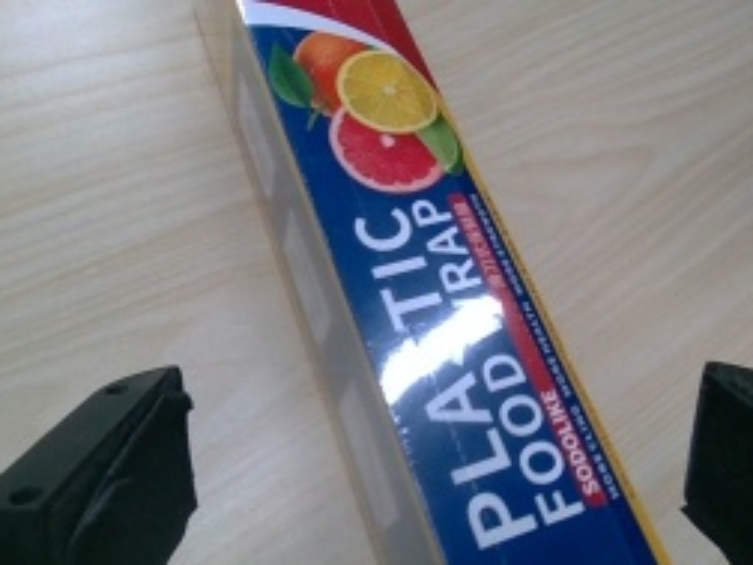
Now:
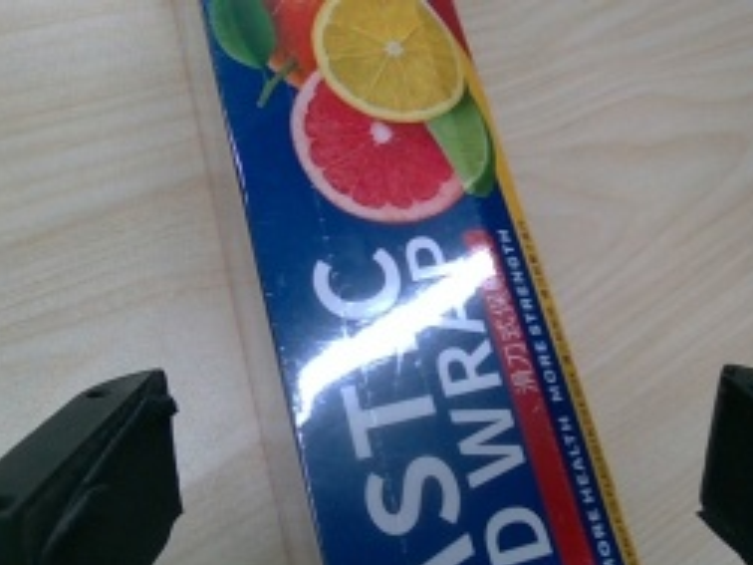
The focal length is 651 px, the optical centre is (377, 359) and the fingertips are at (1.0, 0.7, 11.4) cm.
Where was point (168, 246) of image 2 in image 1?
[234, 247]
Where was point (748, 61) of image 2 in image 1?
[648, 96]
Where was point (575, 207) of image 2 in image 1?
[528, 205]
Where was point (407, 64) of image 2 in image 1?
[400, 98]
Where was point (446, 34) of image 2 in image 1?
[422, 79]
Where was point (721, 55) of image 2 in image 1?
[627, 93]
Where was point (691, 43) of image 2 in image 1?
[603, 86]
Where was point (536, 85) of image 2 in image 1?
[489, 122]
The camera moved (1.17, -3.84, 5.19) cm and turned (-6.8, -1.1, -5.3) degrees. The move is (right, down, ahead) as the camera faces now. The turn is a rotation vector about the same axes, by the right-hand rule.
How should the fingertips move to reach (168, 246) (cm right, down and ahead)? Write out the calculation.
Same point in image 1: (234, 247)
Lens distortion: small
Corrected for the turn = (234, 247) rotated by (6.8, 1.1, 5.3) degrees = (258, 153)
Parallax in y = 153 − 246 = -93 px
Pixels from centre = 153 − 359 = -206 px
Depth = (focal length × move down − pixels from centre × move ahead) / parallax = (651 × (-3.84) − (-206) × 5.19) / (-93) = (-2499.84 − (-1069.14)) / (-93) = -1430.7 / (-93) = 15.4 cm
Right of the camera = (x − centre x) × depth / focal length = (168 − 377) × 15.4 / 651 = -4.9 cm
Down from the camera = (y − centre y) × depth / focal length = (246 − 359) × 15.4 / 651 = -2.7 cm
From the fingertips = (right, down, depth) − fingertips = (-4.9, -2.7, 15.4) − (1.0, 0.7, 11.4) = (-5.9, -3.4, 4.0) cm
Between the fingers? no
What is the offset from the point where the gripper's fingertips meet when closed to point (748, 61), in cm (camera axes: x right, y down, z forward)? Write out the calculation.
Same point in image 1: (648, 96)
Lens distortion: small
Corrected for the turn = (648, 96) rotated by (6.8, 1.1, 5.3) degrees = (707, 28)
Parallax in x = 707 − 748 = -41 px
Pixels from centre = 707 − 377 = 330 px
Depth = (focal length × move right − pixels from centre × move ahead) / parallax = (651 × 1.17 − 330 × 5.19) / (-41) = (761.67 − 1712.7) / (-41) = -951.03 / (-41) = 23.2 cm
Right of the camera ≈ 13.4 cm
Down from the camera ≈ -10.7 cm
From the fingertips = (right, down, depth) − fingertips = (13.4, -10.7, 23.2) − (1.0, 0.7, 11.4) = (12.4, -11.4, 11.8) cm
Between the fingers? no
